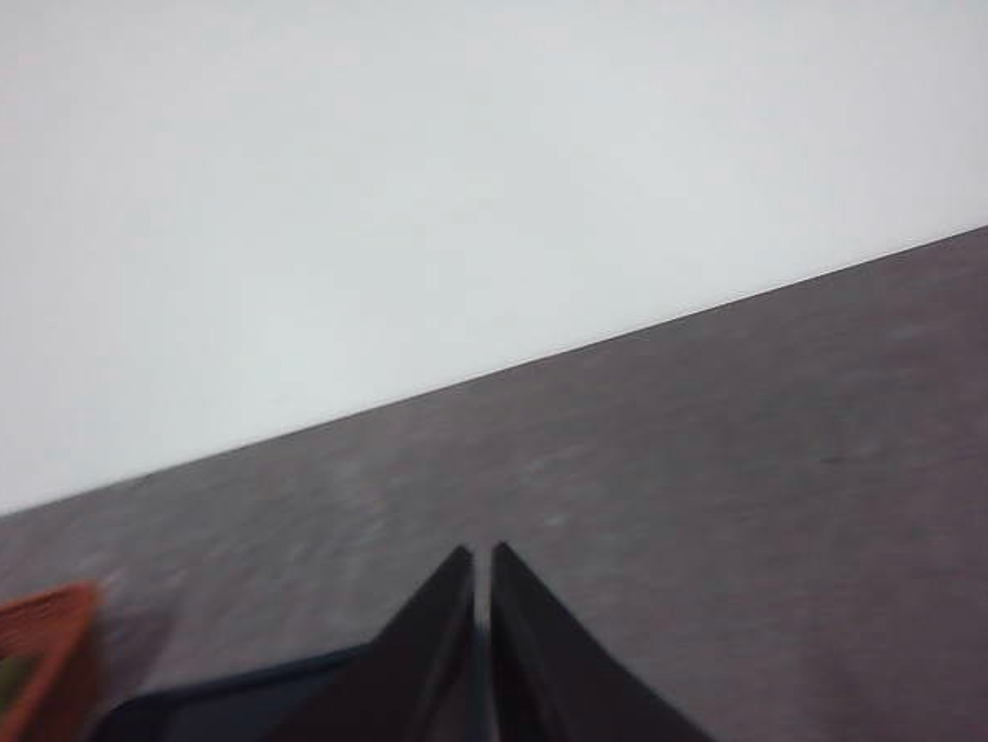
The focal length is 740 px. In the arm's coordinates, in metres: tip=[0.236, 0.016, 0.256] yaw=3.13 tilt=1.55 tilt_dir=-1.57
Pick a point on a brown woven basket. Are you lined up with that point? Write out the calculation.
Brown woven basket: at (22, 736)
Going straight down, the gripper lands: below the image
Offset right in the image ≈ -0.349 m
Offset up in the image ≈ 0.218 m
Image right, in the arm's axes = (cos(yaw), sin(yaw)) = (cos(3.13), sin(3.13)) = (-1.000, 0.012)
Image up, in the arm's axes = (-sin(yaw), cos(yaw)) = (-0.012, -1.000)
Move = offset right × image right + offset up × image up = -0.349 × (-1.000, 0.012) + 0.218 × (-0.012, -1.000) = (0.346, -0.222) m
Target = tip + move = (0.236, 0.016) + (0.346, -0.222) = (0.582, -0.206) m
Length of the move = √(0.346² + (-0.222)²) = 0.411 m
Lined up (within 0.02 m)? 0.411 ≥ 0.02, so no
